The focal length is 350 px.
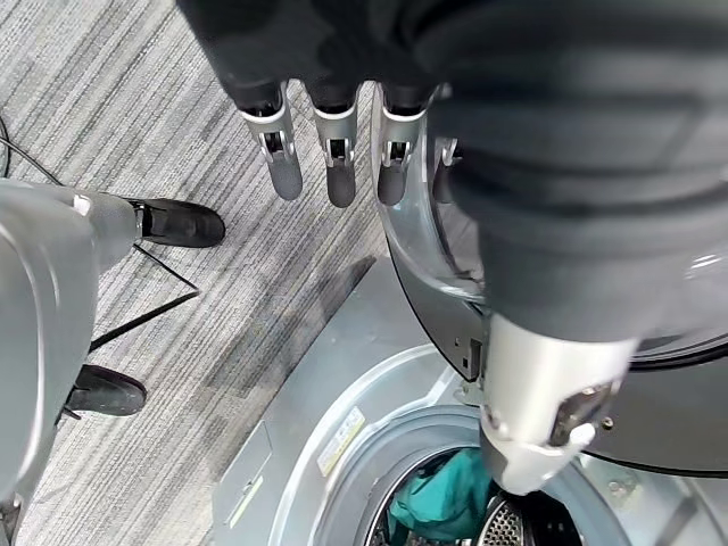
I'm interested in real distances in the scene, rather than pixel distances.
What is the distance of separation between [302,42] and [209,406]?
2.117 feet

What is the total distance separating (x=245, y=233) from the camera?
0.560 m

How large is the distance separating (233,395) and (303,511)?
262 mm

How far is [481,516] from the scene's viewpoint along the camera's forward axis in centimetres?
38.0

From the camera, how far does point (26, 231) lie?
0.474 ft

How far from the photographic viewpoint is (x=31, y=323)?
133mm

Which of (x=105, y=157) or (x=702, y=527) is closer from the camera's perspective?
(x=702, y=527)

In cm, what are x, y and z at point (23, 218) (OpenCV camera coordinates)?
(-14.9, -3.0, 14.8)

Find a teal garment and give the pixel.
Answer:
(438, 513)

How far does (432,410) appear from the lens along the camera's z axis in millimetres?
379

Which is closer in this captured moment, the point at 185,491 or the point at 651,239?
the point at 651,239

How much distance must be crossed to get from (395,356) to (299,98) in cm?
41.8

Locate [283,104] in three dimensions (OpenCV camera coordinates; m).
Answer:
(-0.030, -0.062, 0.118)

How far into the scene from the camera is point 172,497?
24.08 inches

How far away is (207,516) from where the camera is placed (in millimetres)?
645

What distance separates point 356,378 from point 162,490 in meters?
0.433

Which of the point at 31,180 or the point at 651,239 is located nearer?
the point at 651,239

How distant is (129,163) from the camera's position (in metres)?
0.490
